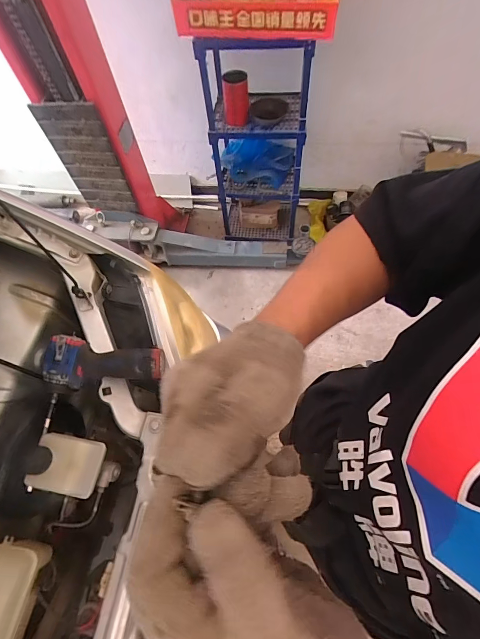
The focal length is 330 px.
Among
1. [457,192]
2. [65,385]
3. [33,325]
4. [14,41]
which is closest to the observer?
[457,192]

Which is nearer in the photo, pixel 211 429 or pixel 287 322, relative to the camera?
pixel 211 429

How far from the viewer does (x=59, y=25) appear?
3.337ft

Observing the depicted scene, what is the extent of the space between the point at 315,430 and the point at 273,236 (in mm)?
1731

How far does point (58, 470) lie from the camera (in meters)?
0.535

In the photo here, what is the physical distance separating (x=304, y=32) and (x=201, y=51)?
1.180 feet

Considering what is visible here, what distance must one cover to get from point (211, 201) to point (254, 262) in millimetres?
629

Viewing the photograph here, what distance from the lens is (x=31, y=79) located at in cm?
116.8

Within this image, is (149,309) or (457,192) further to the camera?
(149,309)

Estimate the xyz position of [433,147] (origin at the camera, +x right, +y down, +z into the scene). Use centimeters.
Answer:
(91.7, -81.6, 157.7)

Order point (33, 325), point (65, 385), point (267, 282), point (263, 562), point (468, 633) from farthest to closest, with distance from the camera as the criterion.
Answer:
1. point (267, 282)
2. point (33, 325)
3. point (65, 385)
4. point (468, 633)
5. point (263, 562)

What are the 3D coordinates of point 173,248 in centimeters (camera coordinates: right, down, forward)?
(-35.7, -38.0, 177.4)

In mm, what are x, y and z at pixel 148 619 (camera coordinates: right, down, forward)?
(-42, 137, 152)

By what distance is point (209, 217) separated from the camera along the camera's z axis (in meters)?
2.109

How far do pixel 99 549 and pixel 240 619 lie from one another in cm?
110.1

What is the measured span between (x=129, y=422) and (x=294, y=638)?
51.1cm

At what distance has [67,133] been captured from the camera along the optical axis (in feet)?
4.307

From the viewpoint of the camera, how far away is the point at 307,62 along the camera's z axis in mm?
1222

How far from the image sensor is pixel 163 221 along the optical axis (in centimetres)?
202.6

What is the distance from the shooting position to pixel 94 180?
1.528 meters

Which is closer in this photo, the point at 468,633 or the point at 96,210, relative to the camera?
the point at 468,633

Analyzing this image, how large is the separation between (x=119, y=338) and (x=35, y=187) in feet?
6.687

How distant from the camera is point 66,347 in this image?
57.6 centimetres
